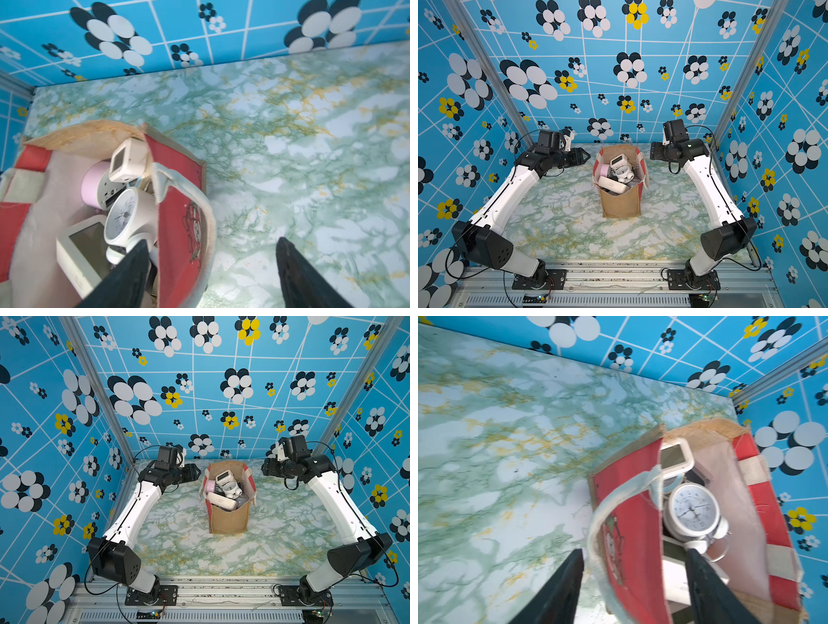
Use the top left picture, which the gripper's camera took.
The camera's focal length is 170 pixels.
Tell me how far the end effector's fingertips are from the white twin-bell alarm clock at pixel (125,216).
18.7 centimeters
